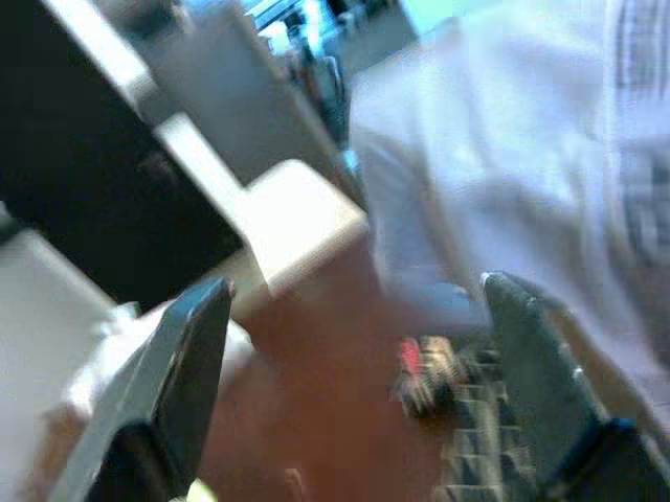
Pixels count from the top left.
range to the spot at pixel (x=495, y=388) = 35.6 cm.
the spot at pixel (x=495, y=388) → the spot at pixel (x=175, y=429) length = 33.9 cm.
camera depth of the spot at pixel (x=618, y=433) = 6.7 cm.
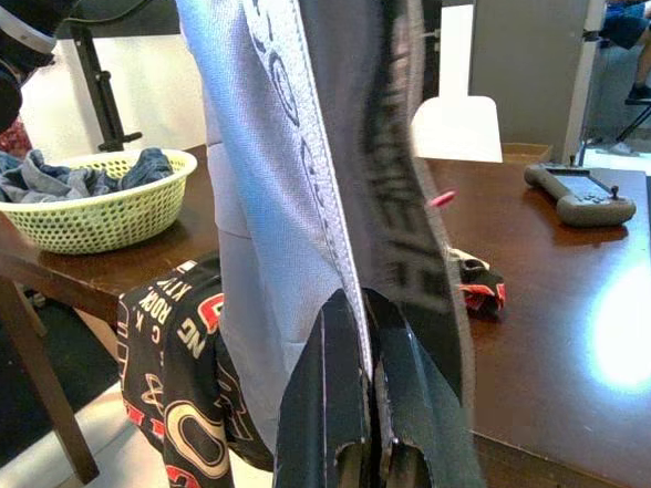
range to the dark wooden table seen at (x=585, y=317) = 41.9 cm.
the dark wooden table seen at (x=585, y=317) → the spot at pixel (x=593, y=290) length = 5.3 cm.
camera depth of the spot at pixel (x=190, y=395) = 41.3 cm.
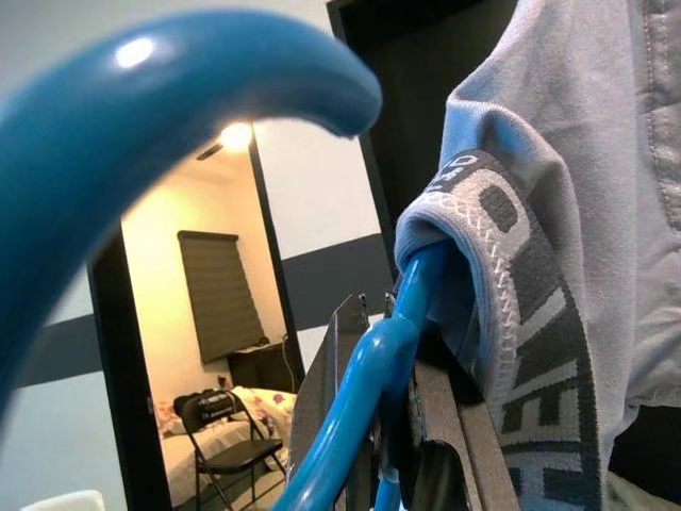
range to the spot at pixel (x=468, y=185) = 8.9 cm.
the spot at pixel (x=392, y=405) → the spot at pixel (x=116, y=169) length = 5.8 cm.
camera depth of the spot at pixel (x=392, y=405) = 6.9 cm.
